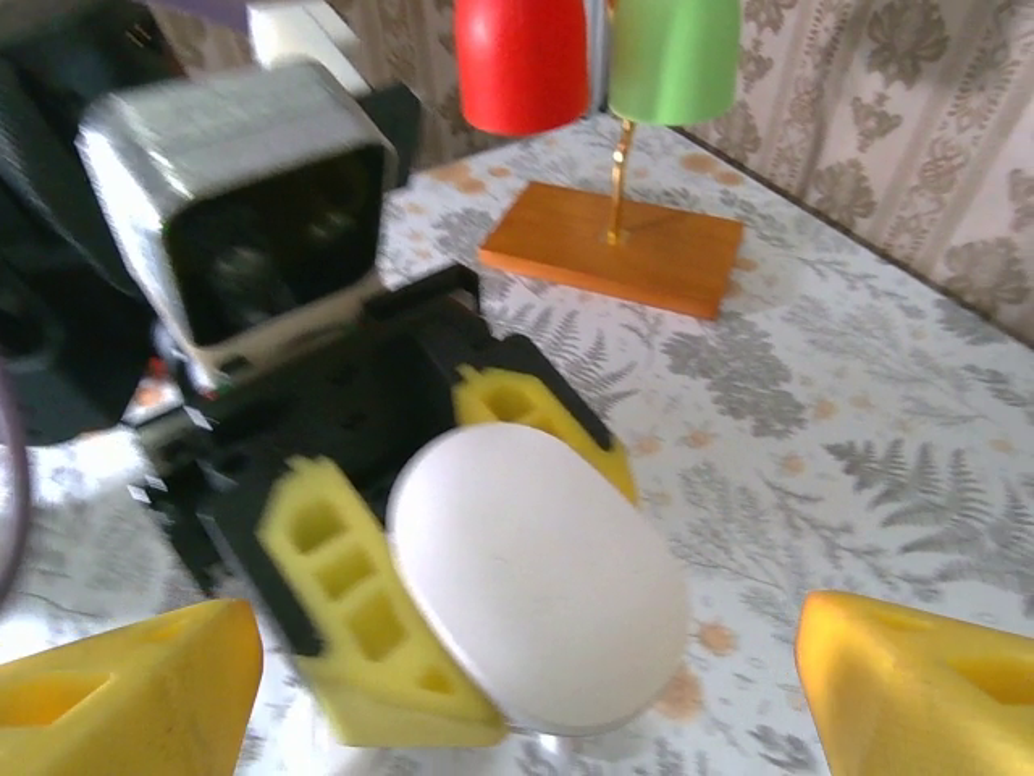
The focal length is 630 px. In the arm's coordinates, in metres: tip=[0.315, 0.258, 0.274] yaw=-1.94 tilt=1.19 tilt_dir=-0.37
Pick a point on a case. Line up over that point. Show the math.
Case: pixel (543, 574)
Going straight down, the gripper lands at: (530, 652)
Gap right in the image ≈ 0.002 m
Gap up in the image ≈ 0.012 m
Image right, in the arm's axes = (cos(yaw), sin(yaw)) = (cos(-1.94), sin(-1.94)) = (-0.361, -0.933)
Image up, in the arm's axes = (-sin(yaw), cos(yaw)) = (0.933, -0.361)
Move = gap right × image right + gap up × image up = 0.002 × (-0.361, -0.933) + 0.012 × (0.933, -0.361) = (0.010, -0.006) m
Goal = tip + move = (0.315, 0.258) + (0.010, -0.006) = (0.325, 0.252) m
Length of the move = √(0.010² + (-0.006)²) = 0.012 m
Lined up before moving (within 0.02 m)? 0.012 < 0.02, so yes
